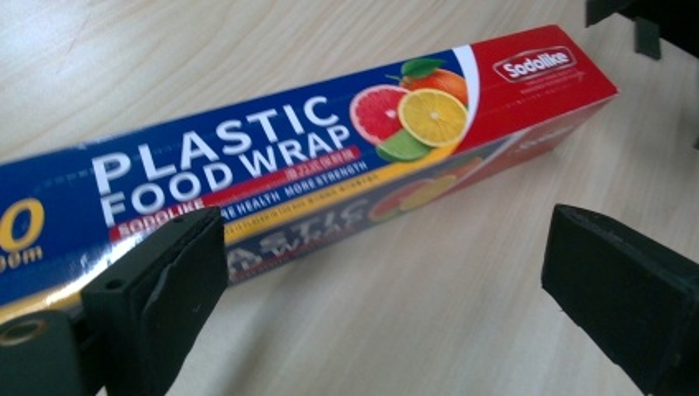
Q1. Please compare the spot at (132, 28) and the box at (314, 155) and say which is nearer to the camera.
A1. the box at (314, 155)

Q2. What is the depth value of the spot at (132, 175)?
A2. about 0.118 meters

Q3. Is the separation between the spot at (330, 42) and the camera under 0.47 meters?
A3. yep

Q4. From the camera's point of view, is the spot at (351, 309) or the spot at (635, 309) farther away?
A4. the spot at (351, 309)

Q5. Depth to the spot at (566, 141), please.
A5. about 0.229 meters

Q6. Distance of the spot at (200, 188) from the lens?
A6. about 0.121 meters

